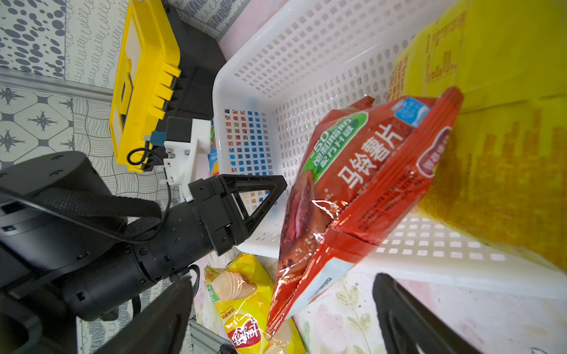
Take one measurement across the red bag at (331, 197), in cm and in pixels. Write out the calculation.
Actual size ~ 6.6 cm
Endpoints: (294, 183), (397, 224)
Size in pixels = sqrt((397 - 294)**2 + (224 - 183)**2) = 111 px
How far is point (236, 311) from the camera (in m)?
0.365
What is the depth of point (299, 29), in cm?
23.4
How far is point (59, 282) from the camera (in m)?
0.144
